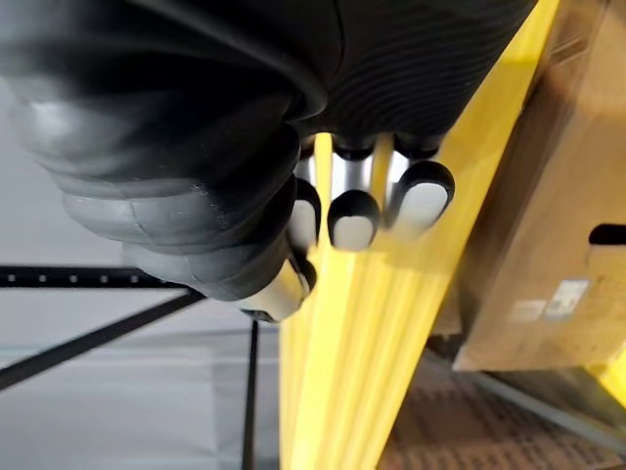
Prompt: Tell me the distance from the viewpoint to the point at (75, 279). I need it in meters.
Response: around 0.592 m

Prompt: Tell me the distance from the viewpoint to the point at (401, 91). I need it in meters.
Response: around 0.068 m

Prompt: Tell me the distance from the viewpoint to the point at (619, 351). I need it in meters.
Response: around 0.406 m

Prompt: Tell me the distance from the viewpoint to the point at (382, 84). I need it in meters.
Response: around 0.065 m

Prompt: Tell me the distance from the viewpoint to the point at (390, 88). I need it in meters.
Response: around 0.066 m

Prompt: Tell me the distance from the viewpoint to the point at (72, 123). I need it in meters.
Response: around 0.034 m

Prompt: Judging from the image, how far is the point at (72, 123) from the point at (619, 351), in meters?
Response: around 0.621 m

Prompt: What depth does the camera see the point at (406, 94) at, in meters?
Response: around 0.069 m

